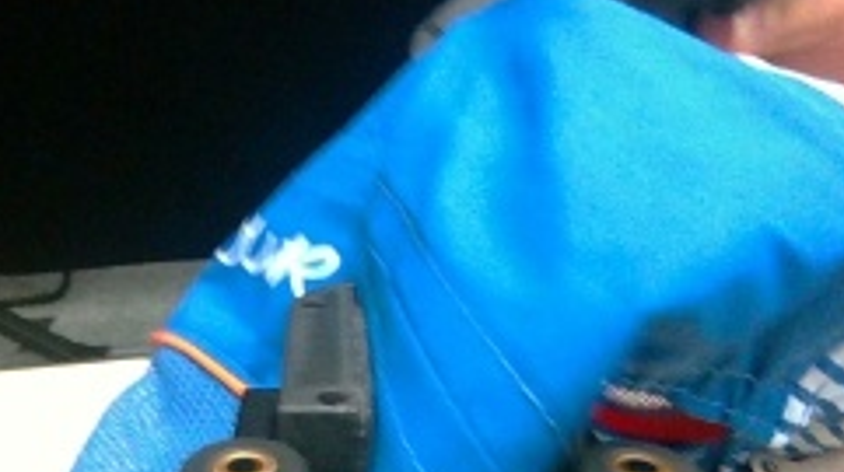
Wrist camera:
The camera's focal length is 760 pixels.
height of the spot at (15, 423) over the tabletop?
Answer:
0.000 m
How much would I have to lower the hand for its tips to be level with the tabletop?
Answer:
0.256 m
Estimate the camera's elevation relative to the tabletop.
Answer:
0.331 m
